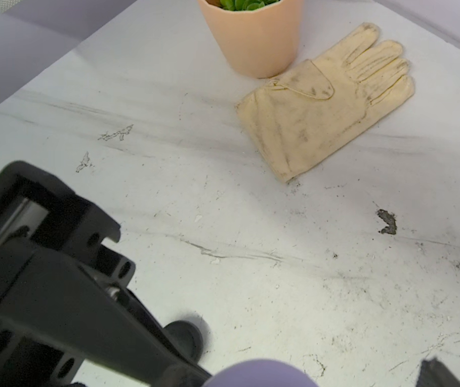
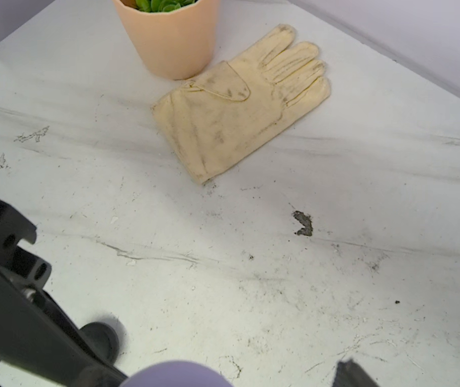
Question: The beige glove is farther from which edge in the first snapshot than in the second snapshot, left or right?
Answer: Left.

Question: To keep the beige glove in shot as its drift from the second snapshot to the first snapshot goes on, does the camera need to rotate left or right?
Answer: Right.

